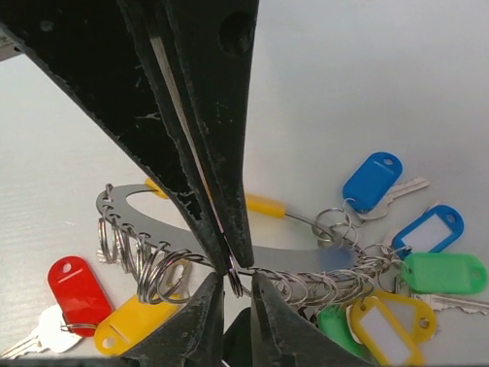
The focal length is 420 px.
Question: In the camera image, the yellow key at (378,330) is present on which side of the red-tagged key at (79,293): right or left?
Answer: Right.

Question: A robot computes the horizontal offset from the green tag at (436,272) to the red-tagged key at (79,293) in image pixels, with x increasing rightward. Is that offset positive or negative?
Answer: Negative.

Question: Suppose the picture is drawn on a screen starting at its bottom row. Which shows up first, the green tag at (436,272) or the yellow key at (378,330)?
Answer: The yellow key.

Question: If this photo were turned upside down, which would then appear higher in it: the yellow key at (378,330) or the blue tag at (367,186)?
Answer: The yellow key.

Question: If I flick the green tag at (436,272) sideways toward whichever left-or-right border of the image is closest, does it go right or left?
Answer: Right.

